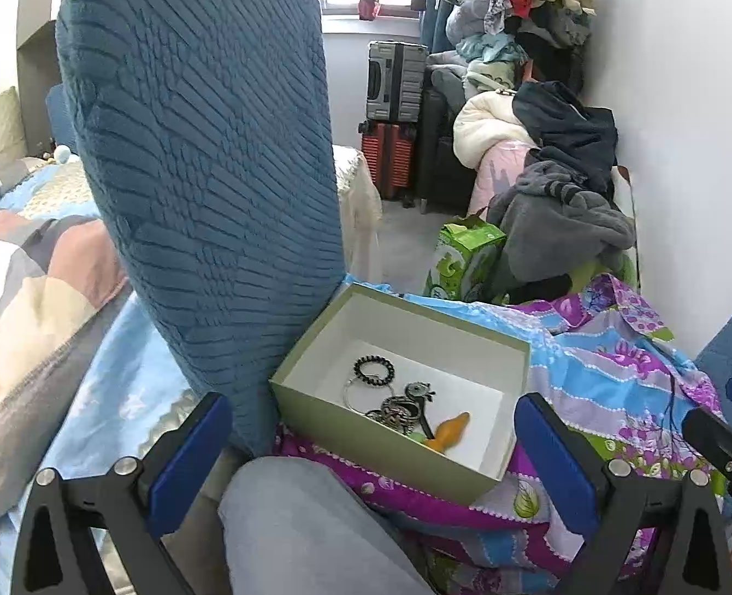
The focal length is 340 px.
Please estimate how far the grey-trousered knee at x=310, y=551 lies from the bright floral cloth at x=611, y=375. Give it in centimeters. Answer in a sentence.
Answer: A string stretched from the grey-trousered knee at x=310, y=551 to the bright floral cloth at x=611, y=375 would measure 53.9 cm.
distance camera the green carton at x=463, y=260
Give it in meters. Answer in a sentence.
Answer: The green carton at x=463, y=260 sits 0.850 m from the camera.
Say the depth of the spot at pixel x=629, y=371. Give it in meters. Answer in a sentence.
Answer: Seen from the camera, the spot at pixel x=629, y=371 lies at a depth of 0.450 m.
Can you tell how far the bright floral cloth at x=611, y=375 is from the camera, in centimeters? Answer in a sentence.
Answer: The bright floral cloth at x=611, y=375 appears at a camera distance of 45.6 cm.
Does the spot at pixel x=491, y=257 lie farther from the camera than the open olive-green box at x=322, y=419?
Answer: yes
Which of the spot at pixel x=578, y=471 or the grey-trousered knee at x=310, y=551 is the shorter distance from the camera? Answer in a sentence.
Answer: When the spot at pixel x=578, y=471 and the grey-trousered knee at x=310, y=551 are compared by distance to the camera, the closer is the spot at pixel x=578, y=471.
